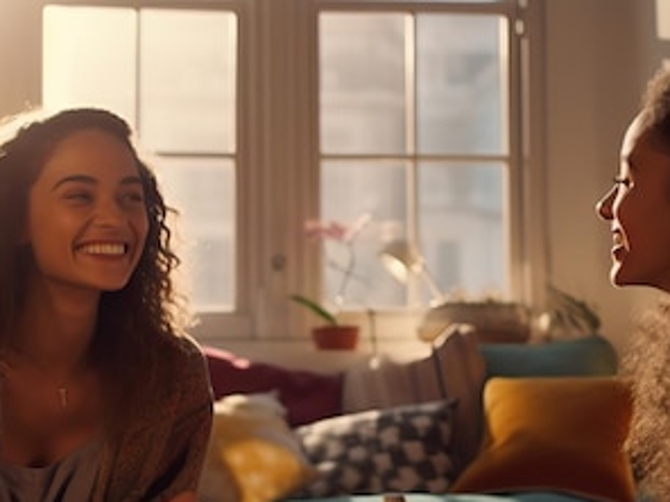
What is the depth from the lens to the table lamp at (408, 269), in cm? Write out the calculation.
Opposite edges: (389, 240), (435, 302)
Actual span parallel to the image plane ≈ 23.6 cm
Span in the image = √((435 − 389)² + (302 − 240)²) = 77 px
Focal length ≈ 1640 px
Distance from the camera = focal length × actual span ÷ span in the image = 1640 × 23.6 ÷ 77 = 502.6 cm
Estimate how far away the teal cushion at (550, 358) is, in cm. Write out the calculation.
Opposite edges: (482, 357), (618, 356)
Actual span parallel to the image plane ≈ 37.9 cm
Span in the image = √((618 − 482)² + (357 − 356)²) = 136 px
Distance from the camera = focal length × actual span ÷ span in the image = 1640 × 37.9 ÷ 136 = 457.0 cm
